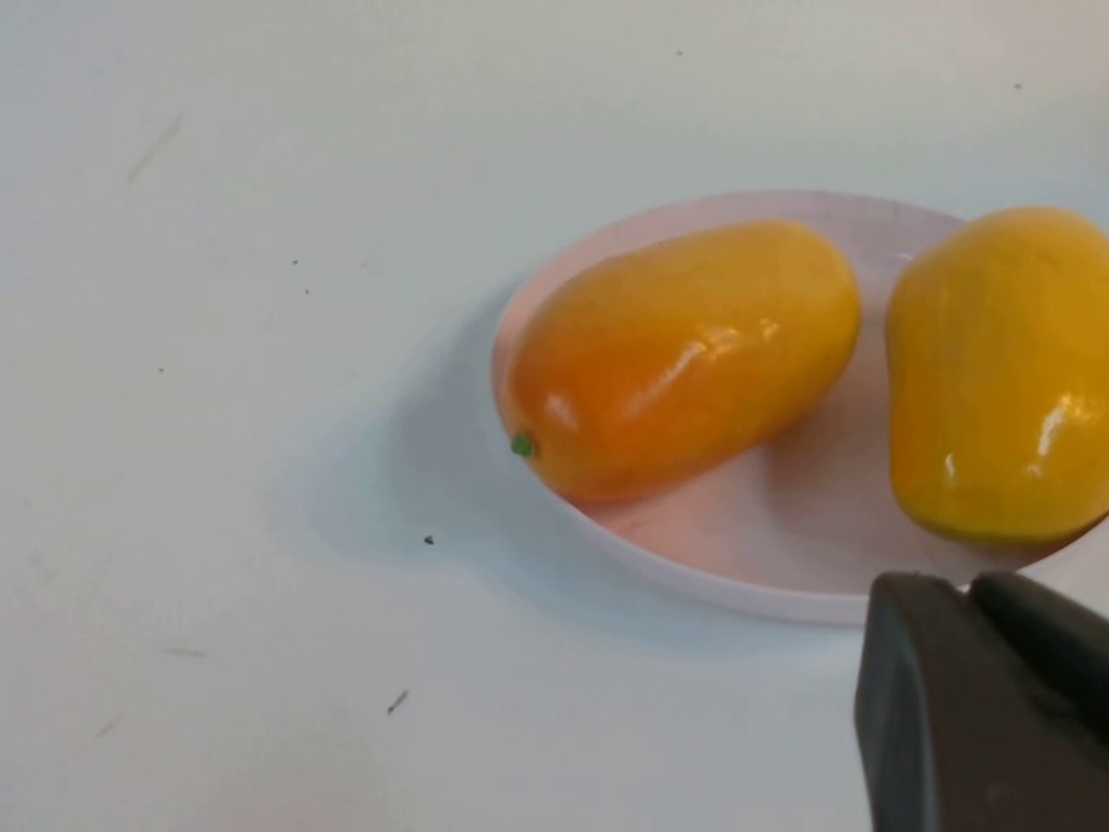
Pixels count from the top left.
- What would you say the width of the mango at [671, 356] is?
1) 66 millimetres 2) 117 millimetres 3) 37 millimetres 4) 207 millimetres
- 1
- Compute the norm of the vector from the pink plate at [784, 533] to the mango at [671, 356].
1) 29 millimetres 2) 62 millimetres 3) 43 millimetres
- 2
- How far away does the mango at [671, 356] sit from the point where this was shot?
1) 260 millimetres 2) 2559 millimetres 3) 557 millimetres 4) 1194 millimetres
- 1
